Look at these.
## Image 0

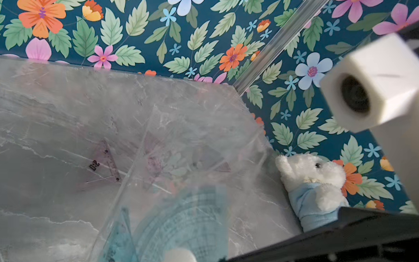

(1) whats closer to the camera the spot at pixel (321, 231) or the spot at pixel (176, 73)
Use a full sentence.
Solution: Between the spot at pixel (321, 231) and the spot at pixel (176, 73), the one that comes first in depth is the spot at pixel (321, 231).
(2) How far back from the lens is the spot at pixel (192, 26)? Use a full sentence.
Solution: Judging by eye, the spot at pixel (192, 26) is 0.548 meters from the camera.
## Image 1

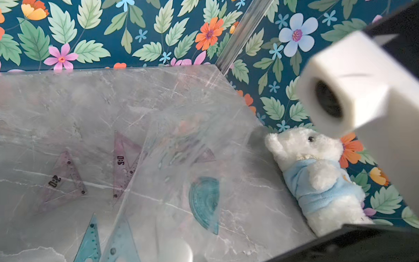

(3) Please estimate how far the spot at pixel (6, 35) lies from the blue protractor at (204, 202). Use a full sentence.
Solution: Measured point to point, the spot at pixel (6, 35) and the blue protractor at (204, 202) are 0.417 meters apart.
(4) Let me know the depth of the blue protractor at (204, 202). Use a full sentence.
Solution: The camera is separated from the blue protractor at (204, 202) by 0.402 meters.
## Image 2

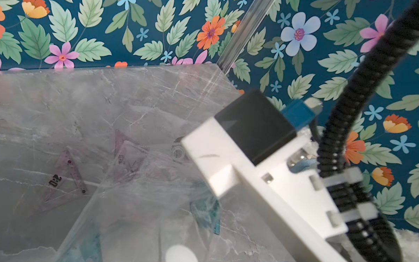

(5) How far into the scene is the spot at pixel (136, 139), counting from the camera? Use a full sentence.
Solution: In camera coordinates, the spot at pixel (136, 139) has a depth of 0.402 meters.
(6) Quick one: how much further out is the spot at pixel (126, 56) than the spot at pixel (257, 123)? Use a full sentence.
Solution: The spot at pixel (126, 56) is more remote from the camera than the spot at pixel (257, 123) by 0.408 meters.
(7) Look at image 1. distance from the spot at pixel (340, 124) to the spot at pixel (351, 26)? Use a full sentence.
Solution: The 3D distance between the spot at pixel (340, 124) and the spot at pixel (351, 26) comes to 0.543 meters.
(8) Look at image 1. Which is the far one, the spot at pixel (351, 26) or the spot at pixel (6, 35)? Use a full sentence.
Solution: Of the spot at pixel (351, 26) and the spot at pixel (6, 35), the more remote from the camera is the spot at pixel (351, 26).
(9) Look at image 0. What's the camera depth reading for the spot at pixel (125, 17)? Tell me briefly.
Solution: The depth of the spot at pixel (125, 17) is 0.444 meters.
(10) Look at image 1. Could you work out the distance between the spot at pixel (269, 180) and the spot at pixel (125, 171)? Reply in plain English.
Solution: Straight-line distance, the spot at pixel (269, 180) to the spot at pixel (125, 171): 0.308 meters.
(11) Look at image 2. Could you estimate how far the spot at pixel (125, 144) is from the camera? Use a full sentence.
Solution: The distance between the lens and the spot at pixel (125, 144) is 0.385 meters.
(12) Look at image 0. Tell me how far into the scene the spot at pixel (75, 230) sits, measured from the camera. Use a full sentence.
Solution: The spot at pixel (75, 230) has a depth from the camera of 0.265 meters.
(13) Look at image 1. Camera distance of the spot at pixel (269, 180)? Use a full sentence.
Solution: Seen from the camera, the spot at pixel (269, 180) lies at a depth of 0.525 meters.
